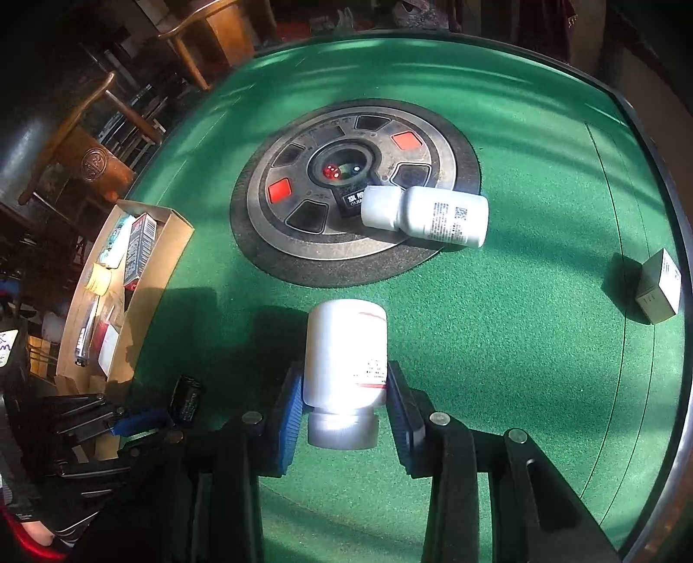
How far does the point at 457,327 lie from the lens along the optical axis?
0.152 metres

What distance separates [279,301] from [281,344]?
0.031 metres

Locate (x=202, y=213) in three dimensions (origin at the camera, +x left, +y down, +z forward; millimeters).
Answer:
(150, -91, 247)

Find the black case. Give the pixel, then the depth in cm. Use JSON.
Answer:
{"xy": [186, 398], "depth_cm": 15.3}

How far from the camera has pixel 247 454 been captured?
6.2 cm

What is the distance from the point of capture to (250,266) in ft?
0.673

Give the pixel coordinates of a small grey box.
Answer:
[658, 286]

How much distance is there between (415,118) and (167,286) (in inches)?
11.89

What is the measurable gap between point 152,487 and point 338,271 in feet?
0.535

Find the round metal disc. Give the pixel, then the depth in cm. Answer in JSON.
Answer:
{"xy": [303, 225], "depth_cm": 20.2}

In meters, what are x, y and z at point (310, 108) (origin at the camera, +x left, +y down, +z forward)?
(0.039, -0.231, 0.262)

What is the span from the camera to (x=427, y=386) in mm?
146

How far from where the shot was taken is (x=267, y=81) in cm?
33.4

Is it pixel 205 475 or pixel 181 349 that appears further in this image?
pixel 181 349

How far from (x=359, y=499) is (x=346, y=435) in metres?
0.085

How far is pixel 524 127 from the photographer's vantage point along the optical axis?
0.604 feet

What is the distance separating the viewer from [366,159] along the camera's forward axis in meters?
0.210

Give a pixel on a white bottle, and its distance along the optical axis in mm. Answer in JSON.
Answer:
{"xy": [346, 355], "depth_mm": 97}

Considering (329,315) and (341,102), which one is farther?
(341,102)

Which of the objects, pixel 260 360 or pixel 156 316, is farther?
pixel 156 316

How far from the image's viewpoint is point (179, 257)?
23.3 centimetres

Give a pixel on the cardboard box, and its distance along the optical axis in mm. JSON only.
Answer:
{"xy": [173, 242], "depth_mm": 218}
